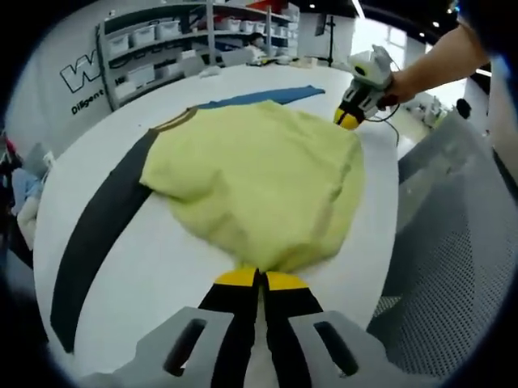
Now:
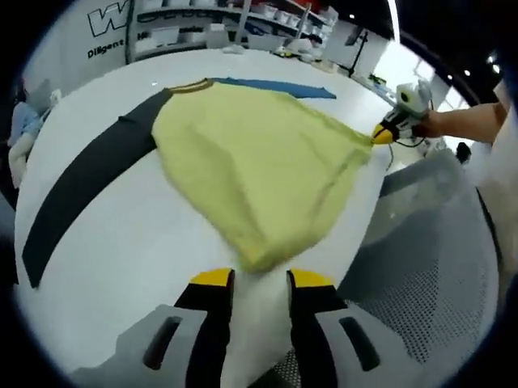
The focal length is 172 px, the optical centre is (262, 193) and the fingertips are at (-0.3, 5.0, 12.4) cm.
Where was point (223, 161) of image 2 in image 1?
[221, 187]
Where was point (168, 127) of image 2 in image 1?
[160, 167]
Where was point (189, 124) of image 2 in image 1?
[180, 158]
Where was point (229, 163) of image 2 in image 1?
[227, 188]
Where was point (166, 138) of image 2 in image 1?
[161, 178]
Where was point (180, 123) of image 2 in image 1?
[171, 160]
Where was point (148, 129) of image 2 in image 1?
[141, 174]
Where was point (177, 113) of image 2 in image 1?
[166, 151]
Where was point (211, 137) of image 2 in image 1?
[204, 166]
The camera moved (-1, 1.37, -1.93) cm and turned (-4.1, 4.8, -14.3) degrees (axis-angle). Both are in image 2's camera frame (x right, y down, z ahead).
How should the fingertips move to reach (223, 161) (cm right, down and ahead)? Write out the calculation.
Match in image 1: (221, 187)
Lens distortion: small
Without the rotation = (221, 187) rotated by (4.1, -4.8, 14.3) degrees = (210, 162)
Disparity in x = 210 - 223 = -13 px
Pixels from centre = 210 - 262 = -52 px
Depth = (focal length * move right - pixels from centre * move ahead) / disparity = (172 * (-1) - (-52) * (-1.93)) / (-13) = (-172 - 100.36) / (-13) = -272.36 / (-13) = 21.0 cm
Right of the camera = (x - centre x) * depth / focal length = (223 - 262) * 21.0 / 172 = -4.8 cm
Down from the camera = (y - centre y) * depth / focal length = (161 - 193) * 21.0 / 172 = -3.9 cm
From the fingertips = (right, down, depth) - fingertips = (-4.8, -3.9, 21.0) - (-0.3, 5.0, 12.4) = (-4.5, -8.9, 8.6) cm
Would the fingertips close on that exact spot? no
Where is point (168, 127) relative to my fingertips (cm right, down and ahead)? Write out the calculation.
Match in image 1: (160, 167)
Lens distortion: too large to triangulate
Depth ~ 21.7 cm
Right of the camera ~ -14.1 cm
Down from the camera ~ -9.9 cm
From the fingertips = (right, down, depth) - fingertips = (-14.1, -9.9, 21.7) - (-0.3, 5.0, 12.4) = (-13.8, -14.9, 9.3) cm
Would the fingertips close on that exact spot? no
